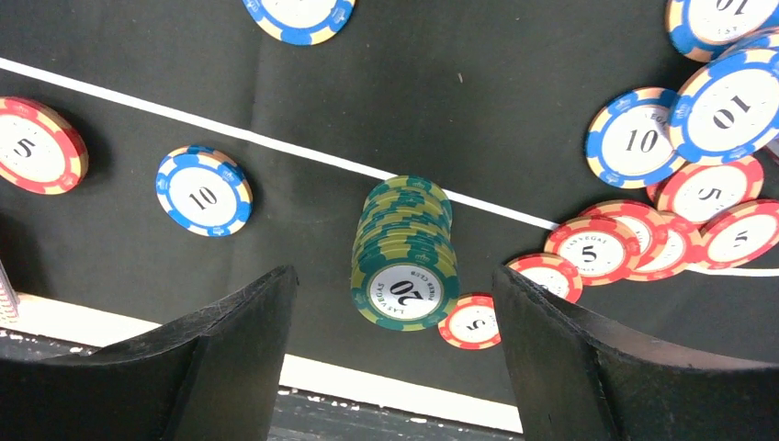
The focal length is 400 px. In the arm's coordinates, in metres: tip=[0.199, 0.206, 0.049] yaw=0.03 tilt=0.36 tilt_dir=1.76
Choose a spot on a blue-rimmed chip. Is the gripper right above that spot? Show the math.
Blue-rimmed chip: pixel (301, 22)
Going straight down, the gripper lands at: (391, 296)
Offset right in the image ≈ -0.033 m
Offset up in the image ≈ 0.091 m
Image right, in the arm's axes = (cos(yaw), sin(yaw)) = (cos(0.03), sin(0.03)) = (1.000, 0.030)
Image up, in the arm's axes = (-sin(yaw), cos(yaw)) = (-0.030, 1.000)
Move = offset right · image right + offset up · image up = -0.033 · (1.000, 0.030) + 0.091 · (-0.030, 1.000) = (-0.036, 0.090) m
New position = tip + move = (0.199, 0.206) + (-0.036, 0.090) = (0.163, 0.296) m
Distance to move = √((-0.036)² + 0.090²) = 0.097 m
Lined up (within 0.02 m)? 0.097 ≥ 0.02, so no
